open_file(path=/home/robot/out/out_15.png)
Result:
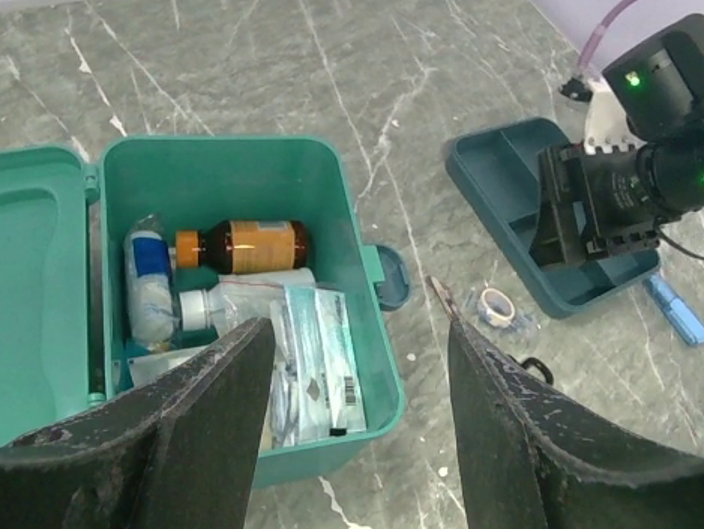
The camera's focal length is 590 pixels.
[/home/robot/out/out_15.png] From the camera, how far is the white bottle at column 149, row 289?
414mm
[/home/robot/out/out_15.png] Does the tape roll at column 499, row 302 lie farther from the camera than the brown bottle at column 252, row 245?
yes
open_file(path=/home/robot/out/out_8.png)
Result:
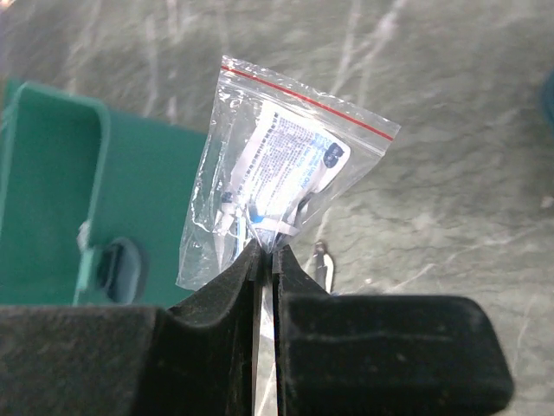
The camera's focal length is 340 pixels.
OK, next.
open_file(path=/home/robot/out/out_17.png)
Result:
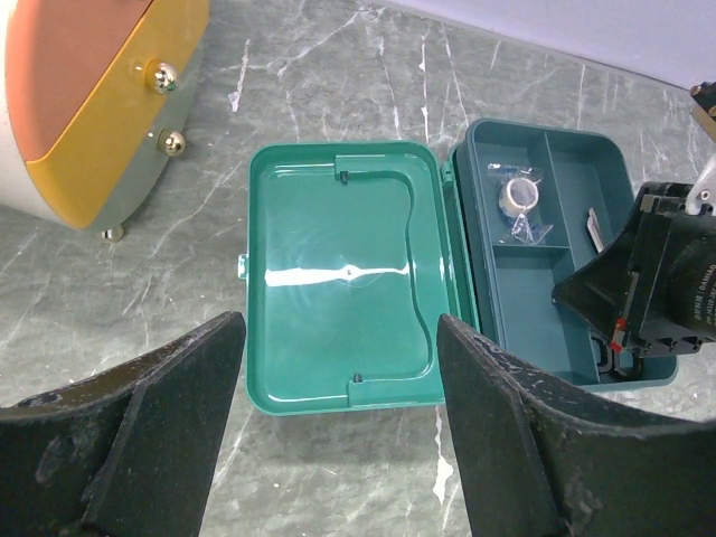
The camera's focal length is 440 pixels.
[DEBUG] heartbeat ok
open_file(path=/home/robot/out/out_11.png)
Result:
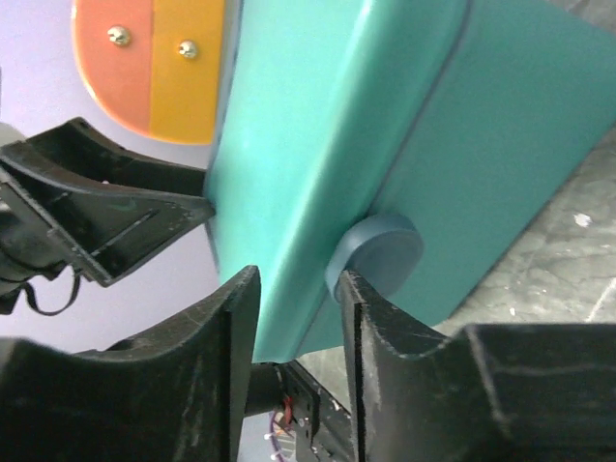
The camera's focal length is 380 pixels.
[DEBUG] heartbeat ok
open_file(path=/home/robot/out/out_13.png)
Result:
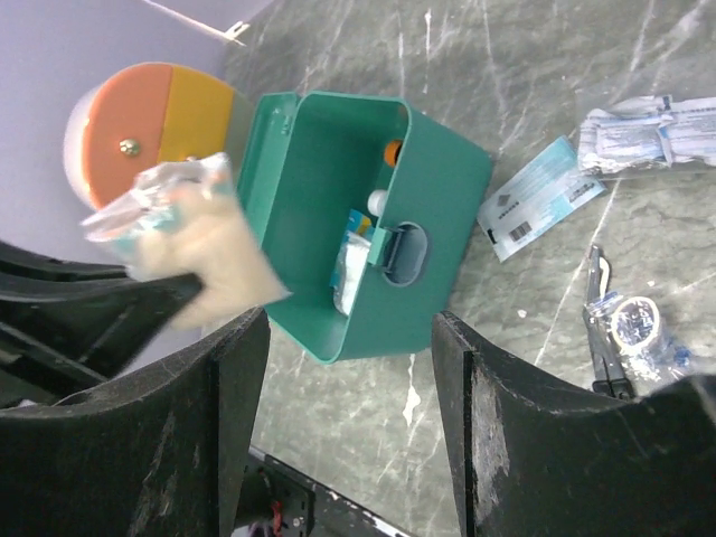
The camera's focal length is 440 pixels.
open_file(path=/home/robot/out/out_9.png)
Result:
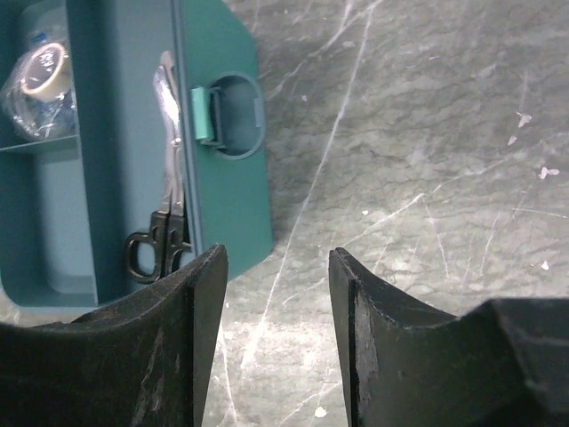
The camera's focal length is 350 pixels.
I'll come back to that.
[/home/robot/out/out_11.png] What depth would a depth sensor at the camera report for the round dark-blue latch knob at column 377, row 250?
152mm
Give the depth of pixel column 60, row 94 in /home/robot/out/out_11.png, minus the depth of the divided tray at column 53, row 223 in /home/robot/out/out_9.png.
369mm
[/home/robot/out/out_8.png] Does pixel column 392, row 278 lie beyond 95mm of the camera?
yes
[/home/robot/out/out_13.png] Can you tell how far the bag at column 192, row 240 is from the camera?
262mm
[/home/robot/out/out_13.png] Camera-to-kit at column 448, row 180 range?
359mm
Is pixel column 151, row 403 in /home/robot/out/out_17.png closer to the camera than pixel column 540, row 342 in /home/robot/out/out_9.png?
no
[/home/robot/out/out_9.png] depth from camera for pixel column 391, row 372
60mm
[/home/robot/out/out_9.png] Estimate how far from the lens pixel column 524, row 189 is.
252mm
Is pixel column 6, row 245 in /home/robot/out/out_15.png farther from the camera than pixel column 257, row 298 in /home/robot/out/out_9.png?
yes
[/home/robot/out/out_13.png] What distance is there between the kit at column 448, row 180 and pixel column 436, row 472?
271mm
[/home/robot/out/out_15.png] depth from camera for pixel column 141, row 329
401mm
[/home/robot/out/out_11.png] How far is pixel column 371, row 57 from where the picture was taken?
111mm
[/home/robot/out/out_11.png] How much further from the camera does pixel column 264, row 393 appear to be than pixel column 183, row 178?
196mm
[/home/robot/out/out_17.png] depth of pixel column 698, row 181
232mm
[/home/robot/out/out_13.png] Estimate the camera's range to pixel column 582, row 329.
333mm
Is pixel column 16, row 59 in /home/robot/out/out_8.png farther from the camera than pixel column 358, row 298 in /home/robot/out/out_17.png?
yes
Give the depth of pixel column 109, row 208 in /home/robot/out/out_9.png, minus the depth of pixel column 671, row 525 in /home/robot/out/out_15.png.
180mm
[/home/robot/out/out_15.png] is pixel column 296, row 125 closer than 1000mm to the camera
yes
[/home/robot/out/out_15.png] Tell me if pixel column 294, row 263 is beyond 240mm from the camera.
yes
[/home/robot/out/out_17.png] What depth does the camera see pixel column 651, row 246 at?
239mm
